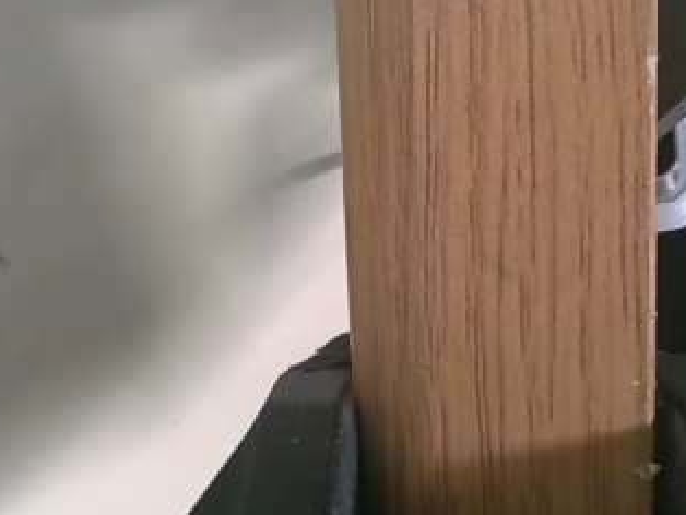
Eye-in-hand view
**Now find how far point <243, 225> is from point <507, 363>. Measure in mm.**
198 mm

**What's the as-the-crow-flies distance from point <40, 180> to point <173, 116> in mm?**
53 mm

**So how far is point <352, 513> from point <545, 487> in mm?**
18 mm

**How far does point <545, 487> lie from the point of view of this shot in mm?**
78 mm

